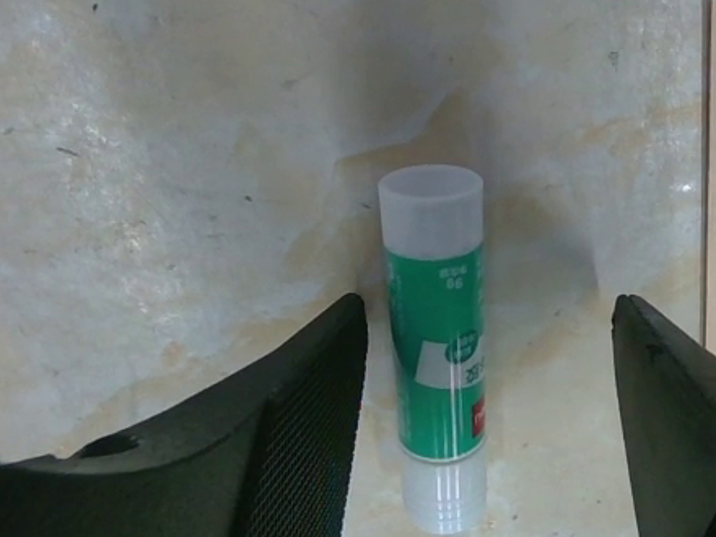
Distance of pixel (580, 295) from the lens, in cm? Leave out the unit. 15.4
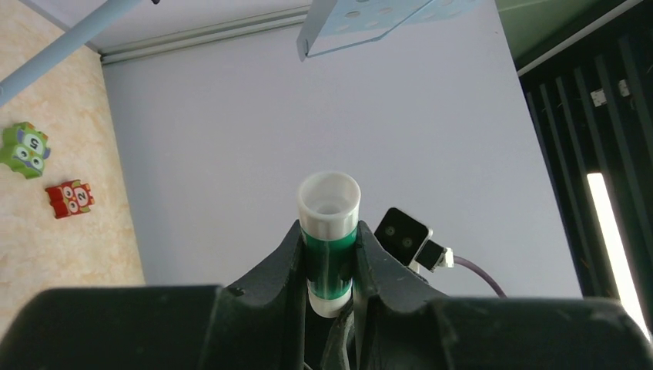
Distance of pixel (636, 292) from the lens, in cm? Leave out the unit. 189.3
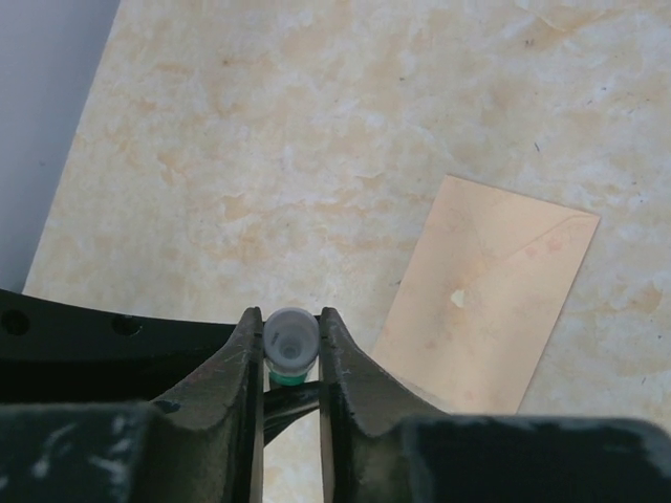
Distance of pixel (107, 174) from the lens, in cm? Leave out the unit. 56.5
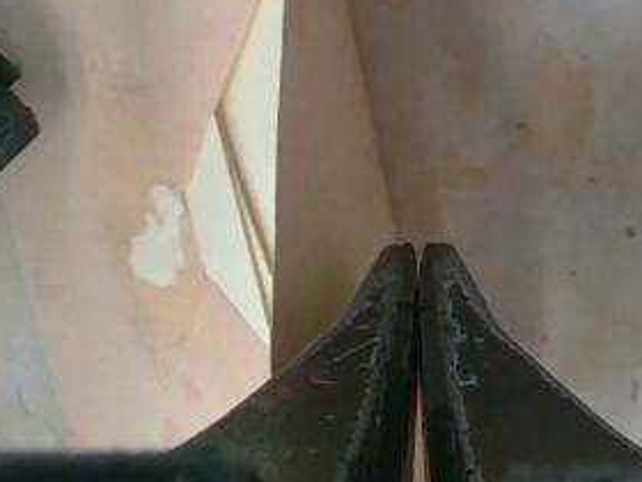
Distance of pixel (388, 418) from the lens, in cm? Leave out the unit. 8.9
